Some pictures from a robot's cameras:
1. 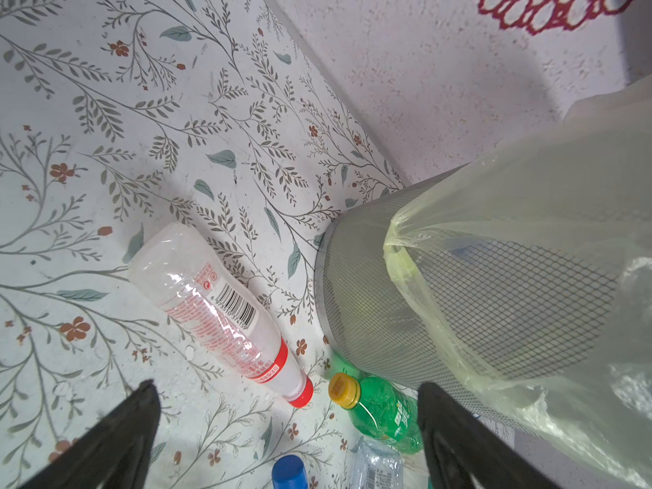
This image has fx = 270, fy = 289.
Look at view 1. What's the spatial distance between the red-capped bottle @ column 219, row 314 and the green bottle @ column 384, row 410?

The actual distance between the red-capped bottle @ column 219, row 314 and the green bottle @ column 384, row 410 is close to 223 millimetres.

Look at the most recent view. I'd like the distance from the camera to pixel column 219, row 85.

Pixel column 219, row 85 sits 269 millimetres from the camera.

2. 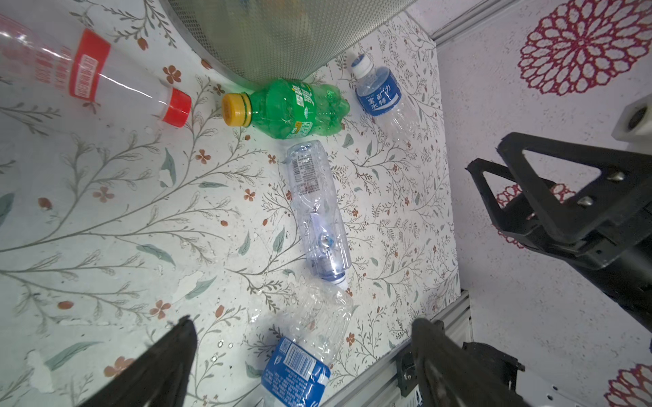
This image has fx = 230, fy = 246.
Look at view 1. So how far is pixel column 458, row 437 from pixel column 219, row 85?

Measured in 3D, the distance from pixel column 458, row 437 to pixel column 219, row 85 is 313 millimetres.

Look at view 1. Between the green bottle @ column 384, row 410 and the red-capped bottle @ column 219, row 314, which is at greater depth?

Seen from the camera, of the green bottle @ column 384, row 410 and the red-capped bottle @ column 219, row 314 the further one is the green bottle.

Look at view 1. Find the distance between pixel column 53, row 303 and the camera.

Seen from the camera, pixel column 53, row 303 lies at a depth of 165 millimetres.

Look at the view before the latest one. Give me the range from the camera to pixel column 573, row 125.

The distance from the camera to pixel column 573, row 125 is 174 millimetres.

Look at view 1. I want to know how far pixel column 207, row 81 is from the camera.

The distance from the camera to pixel column 207, row 81 is 259 millimetres.

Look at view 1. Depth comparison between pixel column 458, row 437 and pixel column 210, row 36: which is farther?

Of pixel column 458, row 437 and pixel column 210, row 36, the more distant from the viewpoint is pixel column 210, row 36.

